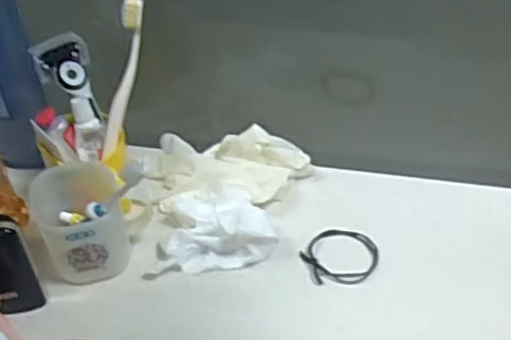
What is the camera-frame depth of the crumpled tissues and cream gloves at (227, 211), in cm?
58.9
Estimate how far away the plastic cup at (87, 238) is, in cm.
53.8
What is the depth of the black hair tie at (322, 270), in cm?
57.4
